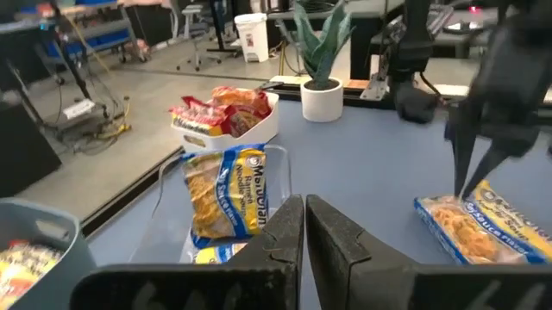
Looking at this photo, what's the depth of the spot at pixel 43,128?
264.2 cm.

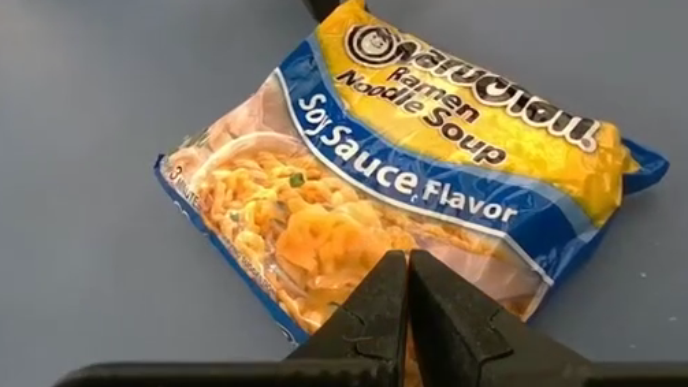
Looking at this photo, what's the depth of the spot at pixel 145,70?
22.5 cm.

